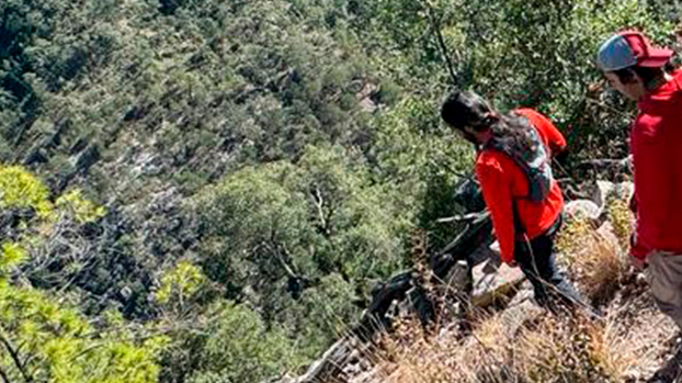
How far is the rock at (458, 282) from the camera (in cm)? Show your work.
Endpoints: (458, 260), (458, 298)
Real size ≈ 27.9 cm
Size in the image = 298 - 260 = 38 px
Focal length ≈ 750 px
Distance = focal length · real size / size in the image = 750 · 27.9 / 38 = 550.7 cm
